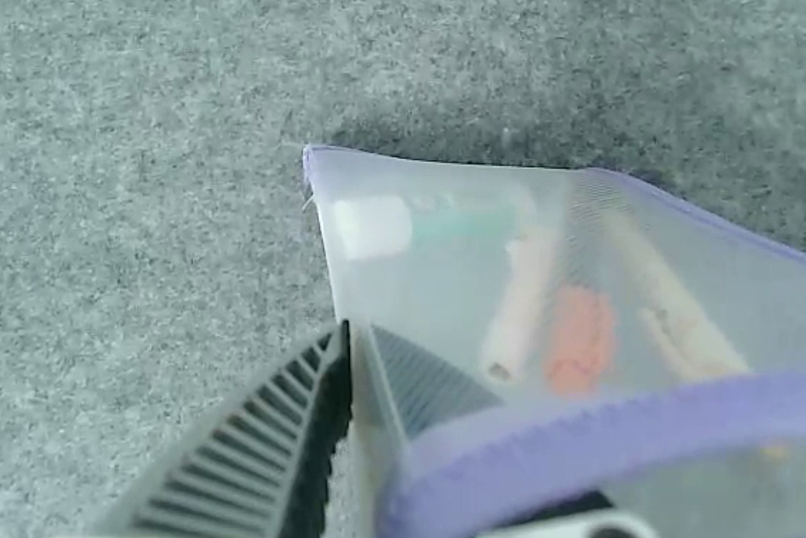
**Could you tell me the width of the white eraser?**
3 centimetres

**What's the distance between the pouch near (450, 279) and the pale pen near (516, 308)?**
3 centimetres

